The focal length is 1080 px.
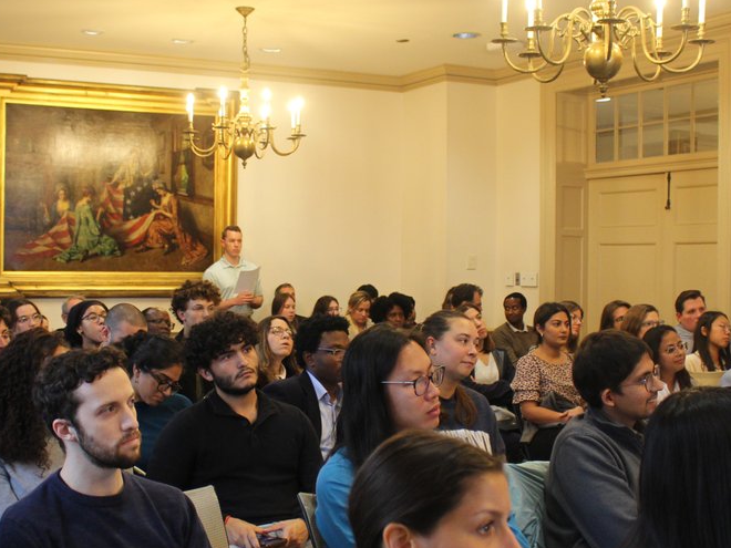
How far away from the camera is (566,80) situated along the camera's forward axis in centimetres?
989

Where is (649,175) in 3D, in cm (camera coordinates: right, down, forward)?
(250, -87, 964)

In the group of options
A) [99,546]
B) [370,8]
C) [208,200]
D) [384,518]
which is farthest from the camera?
[208,200]

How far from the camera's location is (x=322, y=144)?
35.7ft

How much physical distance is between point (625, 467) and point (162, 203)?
302 inches

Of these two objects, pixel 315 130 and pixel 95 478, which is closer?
pixel 95 478

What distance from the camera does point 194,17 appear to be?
8528 millimetres

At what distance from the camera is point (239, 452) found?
365 cm

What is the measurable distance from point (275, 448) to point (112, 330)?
8.90 ft

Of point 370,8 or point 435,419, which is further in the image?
point 370,8

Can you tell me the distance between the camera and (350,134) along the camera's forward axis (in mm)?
10999

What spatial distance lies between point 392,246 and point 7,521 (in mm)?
8950

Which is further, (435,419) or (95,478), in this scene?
(435,419)

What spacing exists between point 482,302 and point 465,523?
891cm

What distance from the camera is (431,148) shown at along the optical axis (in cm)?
1072

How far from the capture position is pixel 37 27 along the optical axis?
8.85m

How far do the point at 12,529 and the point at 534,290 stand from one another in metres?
8.28

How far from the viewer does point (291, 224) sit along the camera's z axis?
10.7 m

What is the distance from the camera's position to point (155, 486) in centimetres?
260

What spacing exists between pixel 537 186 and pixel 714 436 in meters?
8.46

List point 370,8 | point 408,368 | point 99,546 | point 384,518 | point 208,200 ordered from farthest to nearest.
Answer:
point 208,200, point 370,8, point 408,368, point 99,546, point 384,518

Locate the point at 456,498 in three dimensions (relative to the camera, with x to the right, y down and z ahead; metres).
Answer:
(0.13, 0.32, 1.52)

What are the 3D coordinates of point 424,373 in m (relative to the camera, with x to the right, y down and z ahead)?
(0.16, 0.28, 3.02)
